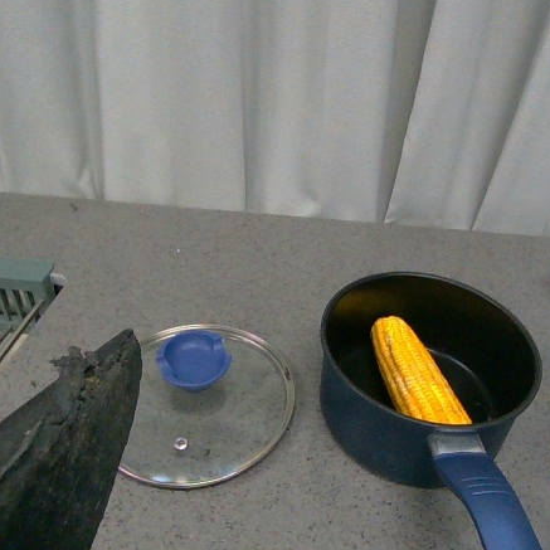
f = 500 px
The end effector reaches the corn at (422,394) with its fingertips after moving 0.08 m right, 0.21 m down and 0.20 m forward.
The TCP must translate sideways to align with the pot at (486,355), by 0.16 m right.
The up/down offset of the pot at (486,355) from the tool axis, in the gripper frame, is 0.23 m down.
